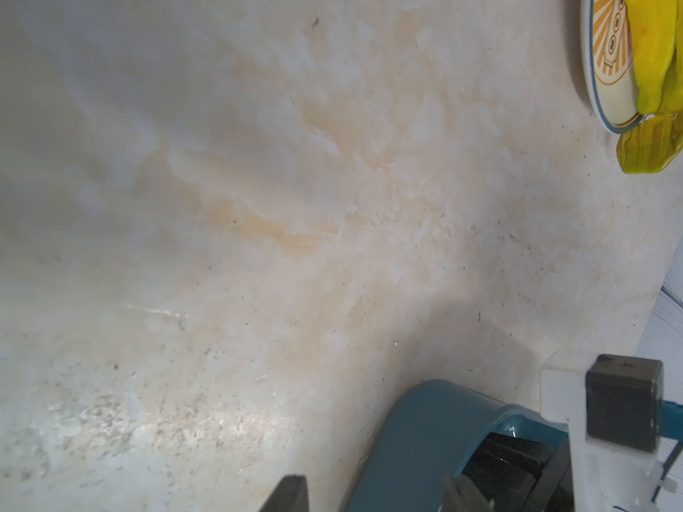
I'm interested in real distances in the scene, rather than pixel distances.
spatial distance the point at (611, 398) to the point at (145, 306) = 19 cm.
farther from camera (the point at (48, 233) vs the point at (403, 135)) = The point at (403, 135).
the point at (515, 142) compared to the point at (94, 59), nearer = The point at (94, 59).
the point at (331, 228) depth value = 17 cm.
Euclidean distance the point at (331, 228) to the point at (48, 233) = 10 cm.
